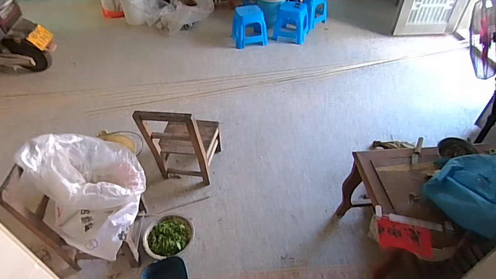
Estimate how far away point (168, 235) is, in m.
1.611
